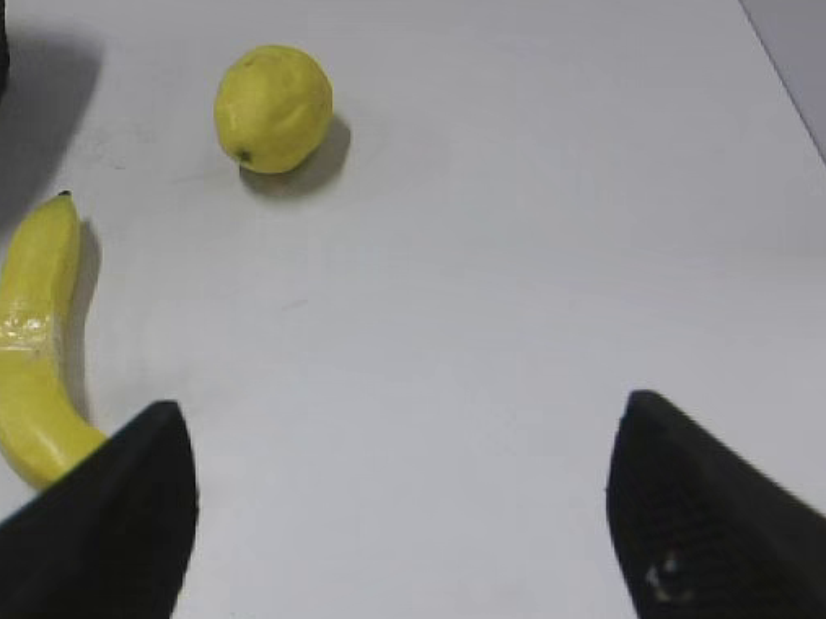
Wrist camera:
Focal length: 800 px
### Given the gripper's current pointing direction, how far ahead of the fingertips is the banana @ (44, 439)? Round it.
About 17 cm.

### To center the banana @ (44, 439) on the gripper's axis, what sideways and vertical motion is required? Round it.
It's 14 cm to the left and 11 cm down.

